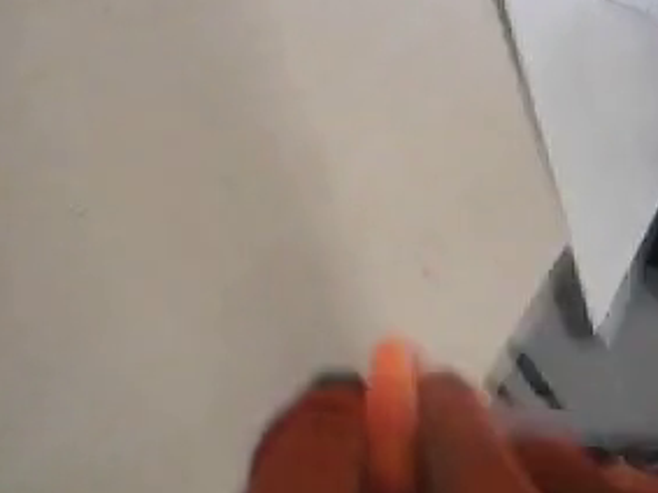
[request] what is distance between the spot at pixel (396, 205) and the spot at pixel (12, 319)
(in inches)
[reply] 10.4
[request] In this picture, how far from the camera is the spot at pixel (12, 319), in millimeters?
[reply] 346
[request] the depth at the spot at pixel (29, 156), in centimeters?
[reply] 36.3
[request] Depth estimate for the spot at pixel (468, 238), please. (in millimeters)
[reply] 642
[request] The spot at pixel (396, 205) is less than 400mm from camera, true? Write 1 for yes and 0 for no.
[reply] 0
